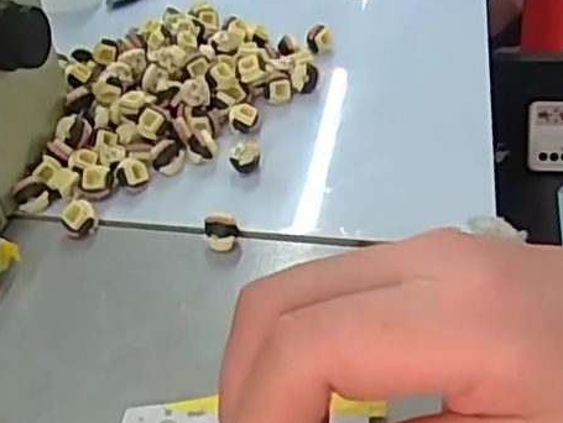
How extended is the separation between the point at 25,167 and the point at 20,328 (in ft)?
0.30

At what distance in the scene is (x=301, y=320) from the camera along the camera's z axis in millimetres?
167

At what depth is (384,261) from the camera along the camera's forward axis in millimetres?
183

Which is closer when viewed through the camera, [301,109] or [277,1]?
[301,109]

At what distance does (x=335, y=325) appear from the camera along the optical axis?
0.16m

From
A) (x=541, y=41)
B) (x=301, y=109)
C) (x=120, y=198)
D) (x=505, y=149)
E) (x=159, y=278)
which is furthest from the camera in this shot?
(x=541, y=41)

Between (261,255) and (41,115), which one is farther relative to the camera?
(41,115)

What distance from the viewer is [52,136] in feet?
1.27

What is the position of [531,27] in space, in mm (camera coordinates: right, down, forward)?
(539, -397, 1652)

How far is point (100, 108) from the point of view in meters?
0.40

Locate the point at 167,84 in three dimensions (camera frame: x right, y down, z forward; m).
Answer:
(-0.061, -0.068, 0.400)

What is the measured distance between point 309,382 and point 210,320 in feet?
0.51

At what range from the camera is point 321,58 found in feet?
1.48

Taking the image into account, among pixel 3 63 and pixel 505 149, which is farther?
pixel 505 149

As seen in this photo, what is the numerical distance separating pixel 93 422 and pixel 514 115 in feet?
2.26

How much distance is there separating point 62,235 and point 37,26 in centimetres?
9.8

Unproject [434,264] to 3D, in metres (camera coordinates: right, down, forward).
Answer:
(0.035, 0.012, 0.178)

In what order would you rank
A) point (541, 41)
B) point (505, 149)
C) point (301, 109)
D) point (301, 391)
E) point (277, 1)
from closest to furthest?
point (301, 391)
point (301, 109)
point (277, 1)
point (505, 149)
point (541, 41)

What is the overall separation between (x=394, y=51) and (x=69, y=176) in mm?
215

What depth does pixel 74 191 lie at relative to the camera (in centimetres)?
36.9

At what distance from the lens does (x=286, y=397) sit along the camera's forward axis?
0.531 feet

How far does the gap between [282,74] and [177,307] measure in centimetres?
16.3

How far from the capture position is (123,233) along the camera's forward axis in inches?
14.09
